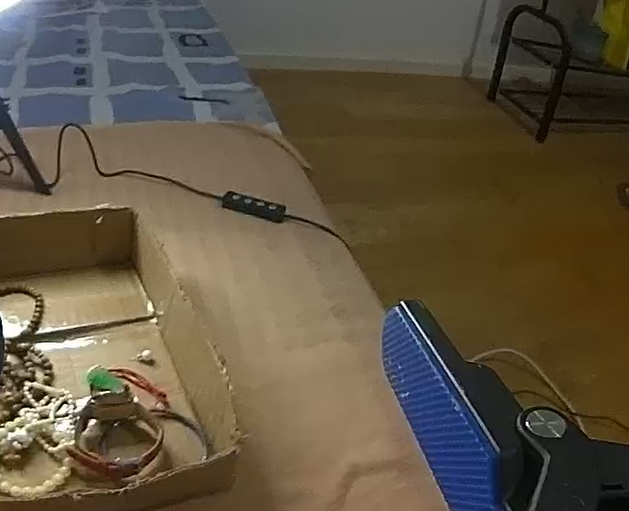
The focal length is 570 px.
The depth at the point at <144, 10> is 1.221 m.
From the viewpoint of this photo, the point at <222, 302> is 0.498 m away.
From the look of it, the point at <194, 110> is 0.811 m from the camera.
From where the picture was taken, the open cardboard box located at <178, 308> is about 0.415 m away.
The point at <70, 504> and the open cardboard box located at <178, 308> sit about 0.175 m from each other.
